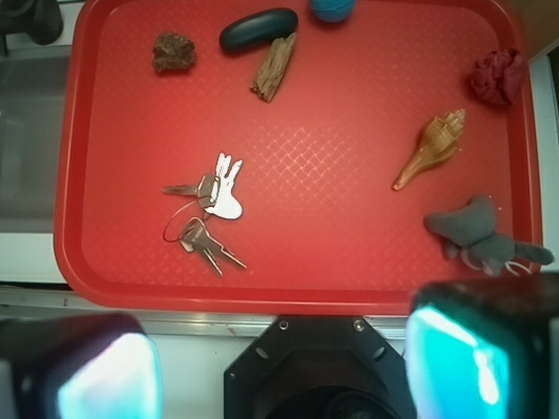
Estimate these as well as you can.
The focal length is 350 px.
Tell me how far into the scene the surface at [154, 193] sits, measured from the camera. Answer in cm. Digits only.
30.7
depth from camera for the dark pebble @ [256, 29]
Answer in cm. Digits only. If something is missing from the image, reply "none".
30.3
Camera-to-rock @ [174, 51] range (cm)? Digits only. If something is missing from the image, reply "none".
30.4
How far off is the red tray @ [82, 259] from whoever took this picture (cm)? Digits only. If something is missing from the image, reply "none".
30.2
